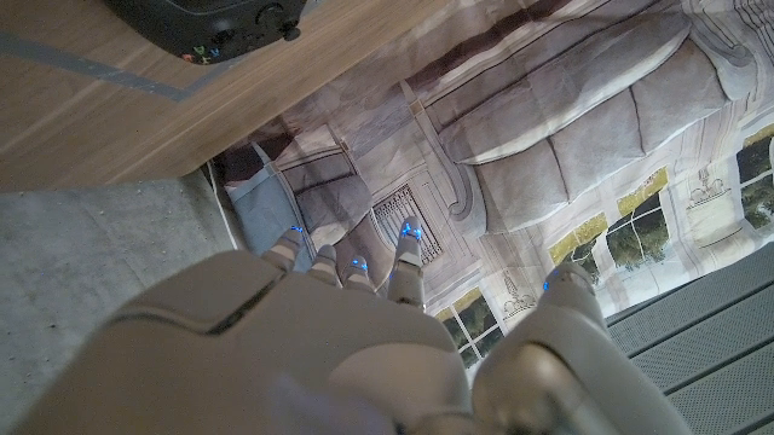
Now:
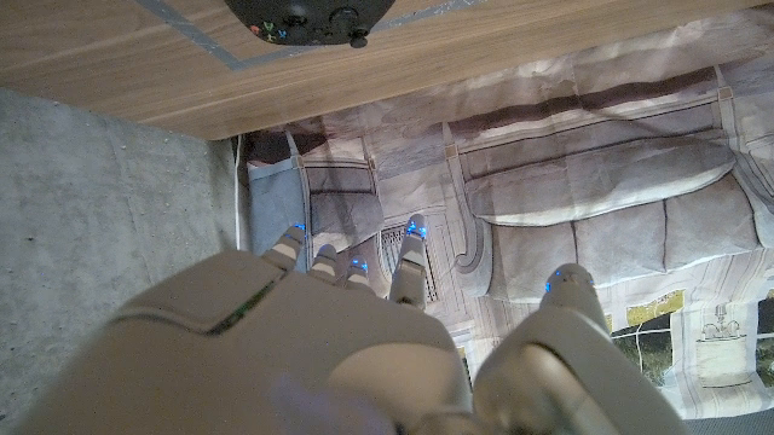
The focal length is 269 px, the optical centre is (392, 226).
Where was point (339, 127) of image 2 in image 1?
[301, 120]
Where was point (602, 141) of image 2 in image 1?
[559, 48]
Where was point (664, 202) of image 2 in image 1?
[630, 88]
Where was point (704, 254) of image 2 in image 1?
[677, 126]
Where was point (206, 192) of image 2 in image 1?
[196, 228]
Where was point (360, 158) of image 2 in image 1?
[332, 144]
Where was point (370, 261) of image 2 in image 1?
[369, 237]
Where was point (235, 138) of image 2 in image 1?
[204, 166]
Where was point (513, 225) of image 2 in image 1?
[493, 160]
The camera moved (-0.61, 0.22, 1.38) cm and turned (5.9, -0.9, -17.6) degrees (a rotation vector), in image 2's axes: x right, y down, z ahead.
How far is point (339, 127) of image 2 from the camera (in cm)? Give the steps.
Same point in image 1: (301, 120)
Lens distortion: small, but non-square pixels can throw off triangulation
Depth ~ 60.9 cm
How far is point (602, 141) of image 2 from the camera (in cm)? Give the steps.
Same point in image 1: (559, 48)
Lens distortion: small, but non-square pixels can throw off triangulation
Depth ~ 54.2 cm
